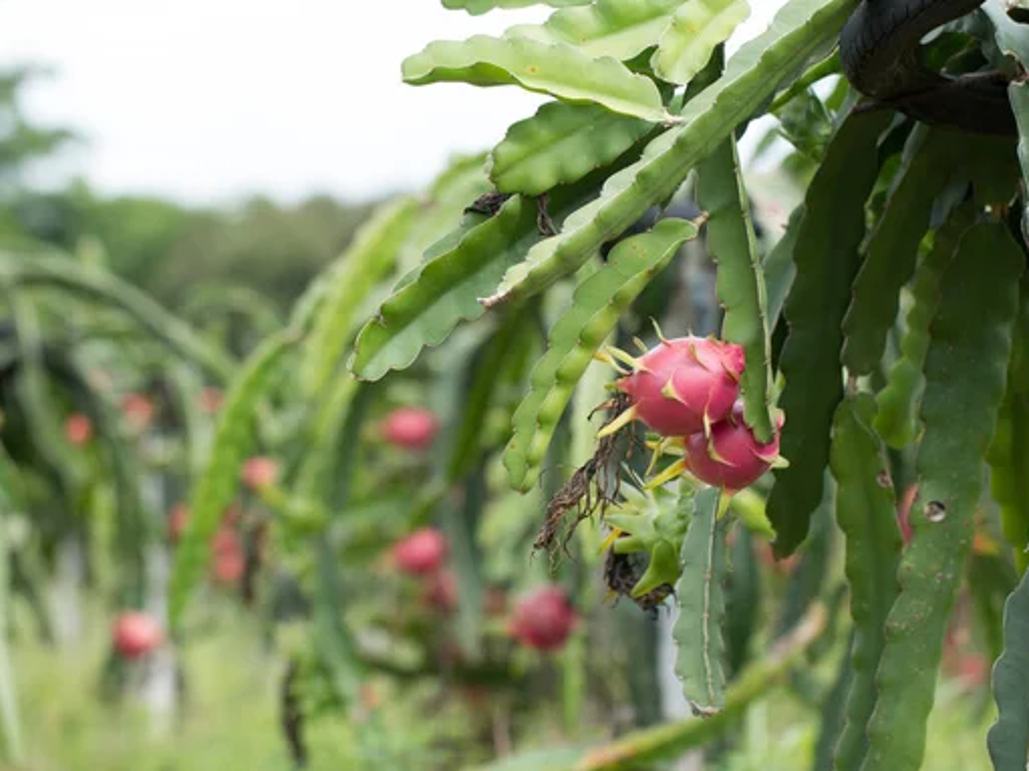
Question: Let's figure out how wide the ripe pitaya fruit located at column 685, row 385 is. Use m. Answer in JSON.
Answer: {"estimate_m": 0.08}

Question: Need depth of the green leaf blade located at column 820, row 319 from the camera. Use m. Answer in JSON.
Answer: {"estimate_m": 1.98}

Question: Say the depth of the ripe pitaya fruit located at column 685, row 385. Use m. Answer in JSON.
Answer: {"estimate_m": 1.73}

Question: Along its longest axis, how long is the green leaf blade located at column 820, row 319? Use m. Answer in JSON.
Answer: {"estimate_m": 0.41}

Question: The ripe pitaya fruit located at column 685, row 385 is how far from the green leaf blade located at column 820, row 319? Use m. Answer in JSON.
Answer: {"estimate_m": 0.30}

